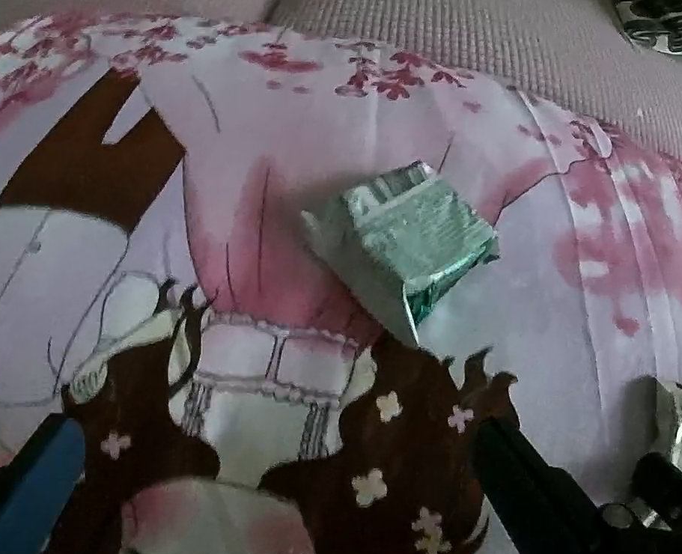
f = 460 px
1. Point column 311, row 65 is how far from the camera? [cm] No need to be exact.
27 centimeters
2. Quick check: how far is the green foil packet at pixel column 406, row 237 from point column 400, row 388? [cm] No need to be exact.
6 centimeters
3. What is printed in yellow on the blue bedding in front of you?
The fabric is mostly pink and white, not blue.
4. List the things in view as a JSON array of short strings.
["crumpled green and silver foil packet", "pink and white printed fabric", "beige ribbed fabric", "gripper fingers", "black-and-white patterned item", "partly visible pale object at the right edge"]
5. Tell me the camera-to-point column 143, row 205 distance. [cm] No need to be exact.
19 centimeters
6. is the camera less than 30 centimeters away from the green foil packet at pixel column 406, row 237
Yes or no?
yes
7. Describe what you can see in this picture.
A crumpled, shiny packet rests on a pale pink and white fabric printed with cartoon figures and blossoms, with gripper fingers reaching in from the bottom of the view.
